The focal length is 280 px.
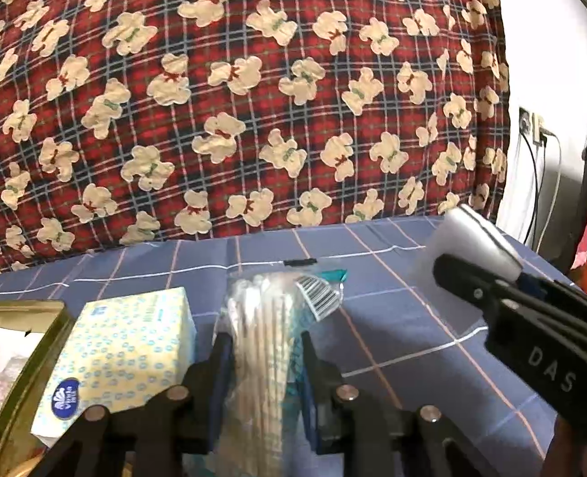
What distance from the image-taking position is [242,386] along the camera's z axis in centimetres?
9.0

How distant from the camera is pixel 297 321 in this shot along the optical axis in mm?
107

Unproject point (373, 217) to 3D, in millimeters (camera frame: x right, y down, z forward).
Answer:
(146, -40, 494)

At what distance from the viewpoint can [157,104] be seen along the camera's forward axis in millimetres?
310

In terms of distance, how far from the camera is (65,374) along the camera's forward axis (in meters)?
0.108

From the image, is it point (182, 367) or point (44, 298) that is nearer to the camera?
point (182, 367)

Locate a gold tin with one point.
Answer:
[22,355]

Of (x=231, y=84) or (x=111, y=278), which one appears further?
(x=231, y=84)

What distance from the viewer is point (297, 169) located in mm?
423

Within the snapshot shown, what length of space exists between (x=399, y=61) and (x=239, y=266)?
0.429 metres

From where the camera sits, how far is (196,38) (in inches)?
11.20

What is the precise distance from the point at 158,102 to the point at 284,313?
343 mm

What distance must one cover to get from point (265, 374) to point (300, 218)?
1.240ft

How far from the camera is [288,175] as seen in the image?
423 mm

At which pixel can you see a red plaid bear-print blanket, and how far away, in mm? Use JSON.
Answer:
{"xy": [226, 97], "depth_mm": 339}

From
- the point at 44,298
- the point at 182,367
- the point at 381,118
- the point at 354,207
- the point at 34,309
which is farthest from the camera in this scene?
the point at 354,207

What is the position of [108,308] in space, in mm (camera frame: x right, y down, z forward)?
(-138, 49, 169)

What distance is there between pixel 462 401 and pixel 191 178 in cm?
40.9

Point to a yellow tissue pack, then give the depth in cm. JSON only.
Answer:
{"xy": [122, 351], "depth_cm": 13.1}

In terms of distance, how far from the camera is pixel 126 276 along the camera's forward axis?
312mm
